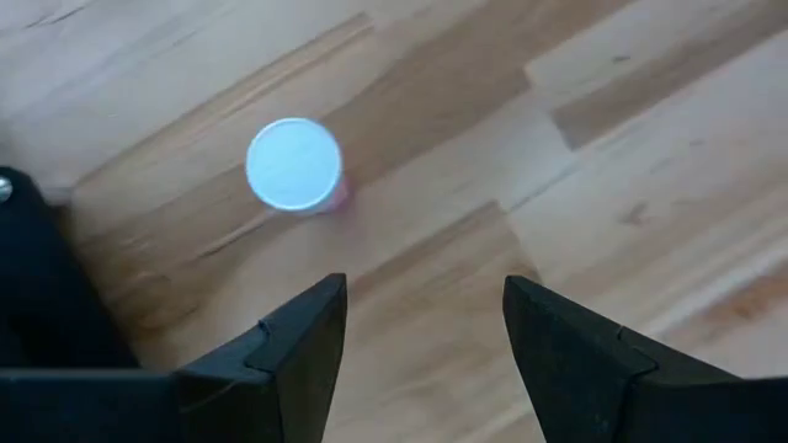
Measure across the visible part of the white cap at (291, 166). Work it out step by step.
Actual span ≈ 2.8 cm
Endpoints: (247, 175), (341, 158)
Apparent span = √((341 − 247)² + (175 − 158)²) = 96 px
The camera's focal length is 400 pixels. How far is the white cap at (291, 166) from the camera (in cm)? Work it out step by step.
Distance = focal length × actual span / apparent span = 400 × 2.8 / 96 = 11.7 cm
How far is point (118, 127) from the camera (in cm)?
17.2
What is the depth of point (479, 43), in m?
0.174
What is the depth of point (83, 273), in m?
0.160
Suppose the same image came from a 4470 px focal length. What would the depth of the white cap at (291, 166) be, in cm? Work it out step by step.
Distance = focal length × actual span / apparent span = 4470 × 2.8 / 96 = 130.4 cm
